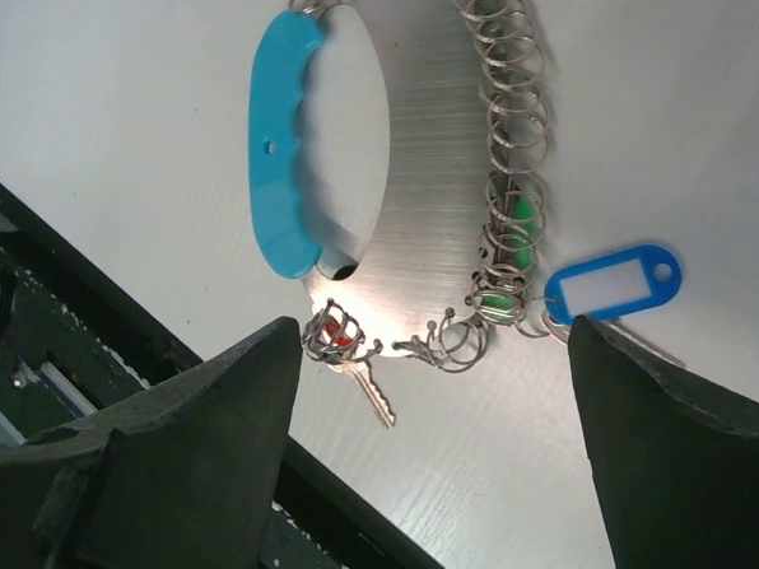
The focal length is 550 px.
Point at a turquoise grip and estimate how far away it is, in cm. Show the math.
Position in the image: (290, 41)
Edge pixels: (284, 276), (287, 12)
Apparent size = √((287 − 284)² + (276 − 12)²) = 264 px
Physical size ≈ 11.4 cm
Depth = focal length × physical size / apparent size = 550 × 11.4 / 264 = 23.8 cm
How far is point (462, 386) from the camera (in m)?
0.230
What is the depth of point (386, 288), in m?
0.240
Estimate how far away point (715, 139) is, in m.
0.176
